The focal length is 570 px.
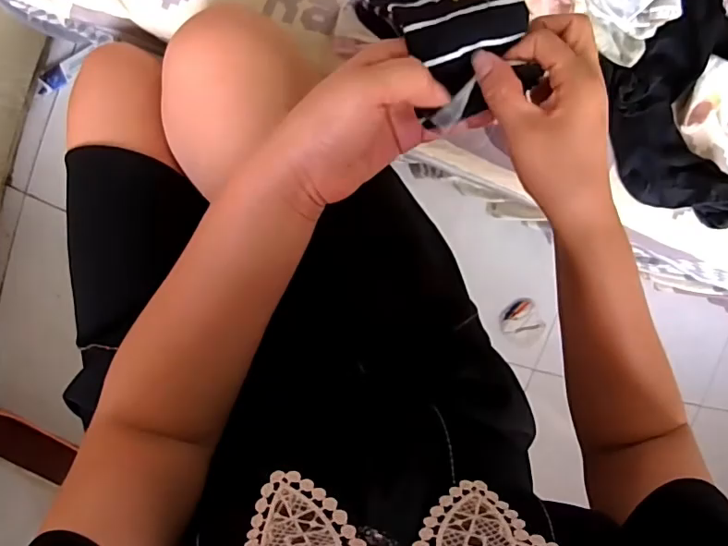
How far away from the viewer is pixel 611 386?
0.362 meters

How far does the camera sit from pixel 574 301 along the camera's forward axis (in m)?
0.352

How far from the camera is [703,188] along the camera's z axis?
0.518 metres

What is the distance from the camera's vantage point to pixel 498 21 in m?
0.297

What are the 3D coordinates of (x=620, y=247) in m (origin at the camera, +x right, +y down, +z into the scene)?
(0.156, -0.011, 0.324)

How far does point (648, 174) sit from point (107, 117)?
1.718 ft

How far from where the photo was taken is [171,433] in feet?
1.072

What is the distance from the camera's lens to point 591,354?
0.362 metres

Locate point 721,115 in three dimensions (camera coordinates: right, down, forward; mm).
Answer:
(405, -159, 534)

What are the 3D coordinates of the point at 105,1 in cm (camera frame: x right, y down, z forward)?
(-24.3, -24.1, 44.5)

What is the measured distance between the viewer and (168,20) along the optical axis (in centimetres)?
46.1

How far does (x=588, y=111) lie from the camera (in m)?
0.289

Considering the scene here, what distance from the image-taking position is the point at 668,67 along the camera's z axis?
0.501 meters
